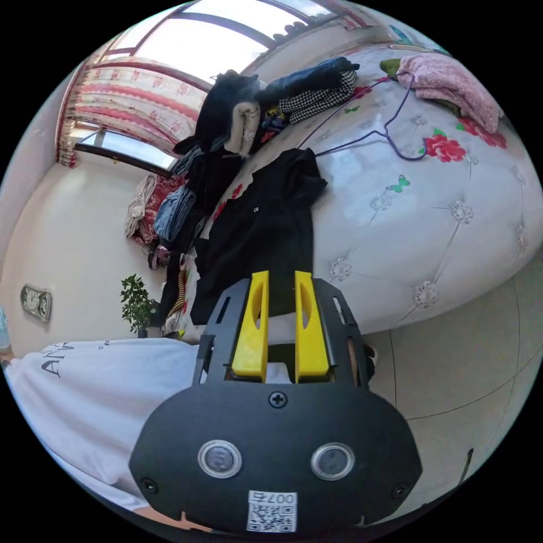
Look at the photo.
how far is the point at (384, 244) from the point at (201, 282) in real life
Answer in millimetres. Roughly is fine.
That's roughly 594 mm.

how far is the point at (330, 249) from the point at (317, 143) in real life
Answer in millimetres. Roughly is fine.
That's roughly 330 mm.

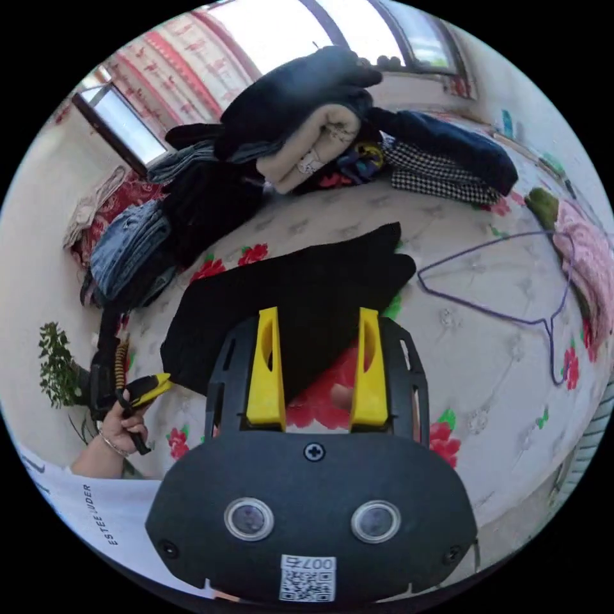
how far is the point at (162, 235) from the point at (207, 181) in real life
Answer in millimetres. Roughly is fine.
That's roughly 212 mm.

how far is the point at (346, 217) from the point at (354, 460) in real life
Answer in millimetres. Roughly is fine.
That's roughly 411 mm.

